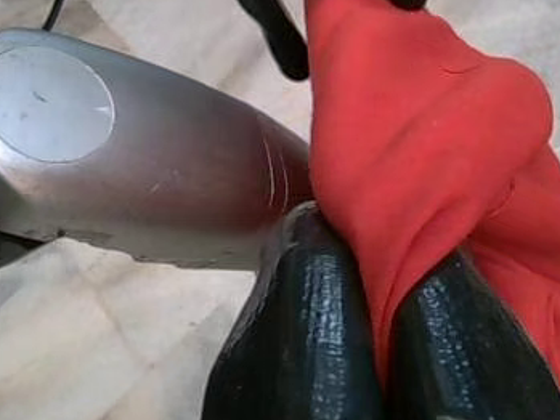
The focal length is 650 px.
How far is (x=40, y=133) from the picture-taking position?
23.3cm

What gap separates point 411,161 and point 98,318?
0.96 meters

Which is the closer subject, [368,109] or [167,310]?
[368,109]

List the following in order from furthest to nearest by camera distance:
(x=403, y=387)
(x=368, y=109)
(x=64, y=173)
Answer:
(x=64, y=173) > (x=368, y=109) > (x=403, y=387)

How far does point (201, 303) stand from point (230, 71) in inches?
16.93

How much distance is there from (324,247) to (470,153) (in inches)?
1.06

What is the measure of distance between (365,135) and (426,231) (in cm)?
2.0

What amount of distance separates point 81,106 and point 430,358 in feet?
0.70

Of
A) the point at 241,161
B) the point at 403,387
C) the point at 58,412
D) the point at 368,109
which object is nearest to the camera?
the point at 403,387

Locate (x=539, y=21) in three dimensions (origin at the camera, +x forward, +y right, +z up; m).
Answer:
(0.993, 0.414, 0.300)

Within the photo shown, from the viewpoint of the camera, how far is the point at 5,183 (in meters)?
0.23

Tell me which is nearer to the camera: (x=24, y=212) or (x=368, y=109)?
(x=368, y=109)

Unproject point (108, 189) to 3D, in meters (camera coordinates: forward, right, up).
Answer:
(0.254, -0.066, 0.008)

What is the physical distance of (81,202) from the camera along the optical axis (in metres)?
0.25

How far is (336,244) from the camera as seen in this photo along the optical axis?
0.07 m

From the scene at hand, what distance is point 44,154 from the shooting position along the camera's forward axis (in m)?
0.23

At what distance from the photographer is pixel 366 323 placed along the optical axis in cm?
6.3

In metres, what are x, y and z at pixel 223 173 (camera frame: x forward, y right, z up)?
(0.304, -0.026, 0.017)

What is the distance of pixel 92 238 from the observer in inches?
10.95

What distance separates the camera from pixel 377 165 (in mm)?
77

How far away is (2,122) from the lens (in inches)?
8.90
